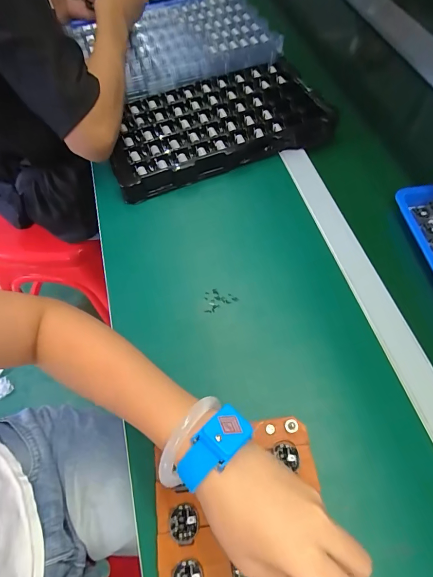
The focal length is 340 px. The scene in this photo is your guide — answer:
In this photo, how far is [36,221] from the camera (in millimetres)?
706

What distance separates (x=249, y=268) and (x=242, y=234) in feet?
0.184

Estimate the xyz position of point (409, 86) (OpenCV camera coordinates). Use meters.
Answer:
(0.677, -0.709, 1.195)

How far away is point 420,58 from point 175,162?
113.1cm

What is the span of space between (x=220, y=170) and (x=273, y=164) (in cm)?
8.3

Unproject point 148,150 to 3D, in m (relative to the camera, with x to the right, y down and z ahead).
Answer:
(-0.105, -0.213, 0.526)

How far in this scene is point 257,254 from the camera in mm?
466

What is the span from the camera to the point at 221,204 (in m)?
0.498

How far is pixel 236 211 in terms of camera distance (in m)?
0.495

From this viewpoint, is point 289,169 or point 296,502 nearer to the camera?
point 296,502

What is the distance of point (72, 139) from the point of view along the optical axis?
1.486 ft

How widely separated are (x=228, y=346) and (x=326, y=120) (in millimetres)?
392

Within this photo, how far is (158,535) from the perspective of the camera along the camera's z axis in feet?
0.975

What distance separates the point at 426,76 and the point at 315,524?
1385 mm

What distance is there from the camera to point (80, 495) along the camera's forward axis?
402 mm

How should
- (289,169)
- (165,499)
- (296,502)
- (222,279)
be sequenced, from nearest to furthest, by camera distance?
(296,502)
(165,499)
(222,279)
(289,169)

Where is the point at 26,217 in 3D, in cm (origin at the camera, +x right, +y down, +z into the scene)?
(-39.6, -14.9, 71.0)

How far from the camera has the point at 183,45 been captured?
0.598m

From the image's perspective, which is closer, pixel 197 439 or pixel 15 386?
pixel 197 439

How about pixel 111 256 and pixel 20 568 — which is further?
pixel 111 256

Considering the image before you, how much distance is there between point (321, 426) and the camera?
35.0 cm

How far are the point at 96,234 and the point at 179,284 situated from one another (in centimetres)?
38.2

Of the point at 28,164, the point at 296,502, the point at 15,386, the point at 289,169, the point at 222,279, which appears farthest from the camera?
the point at 15,386
